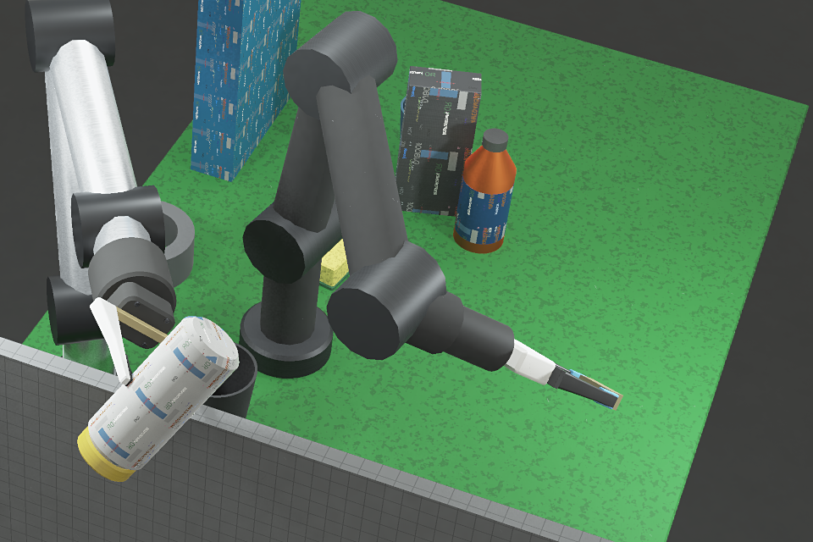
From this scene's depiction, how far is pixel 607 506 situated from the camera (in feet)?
6.790

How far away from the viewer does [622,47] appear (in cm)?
412.2

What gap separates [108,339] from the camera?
1.670 metres

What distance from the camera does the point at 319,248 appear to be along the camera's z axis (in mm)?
2059

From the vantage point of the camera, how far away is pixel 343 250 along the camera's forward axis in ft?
7.496

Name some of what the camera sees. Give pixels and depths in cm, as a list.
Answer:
- bottle (485, 195): 230.2 cm

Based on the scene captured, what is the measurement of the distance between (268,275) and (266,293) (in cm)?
4.9

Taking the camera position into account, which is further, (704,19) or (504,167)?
(704,19)

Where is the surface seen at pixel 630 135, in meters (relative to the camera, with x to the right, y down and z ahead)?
(0.298, -0.181, 2.580)

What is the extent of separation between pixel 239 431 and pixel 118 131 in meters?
0.356

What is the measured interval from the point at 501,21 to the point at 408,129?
48.5cm

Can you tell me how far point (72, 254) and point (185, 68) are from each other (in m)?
1.968

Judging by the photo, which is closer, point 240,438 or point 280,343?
point 240,438

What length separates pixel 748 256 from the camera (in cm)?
241.5

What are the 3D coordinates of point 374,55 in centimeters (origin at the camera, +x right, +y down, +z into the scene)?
(-3.1, -21.2, 190.2)

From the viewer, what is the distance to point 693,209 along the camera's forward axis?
2.474m

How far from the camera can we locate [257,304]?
7.209ft
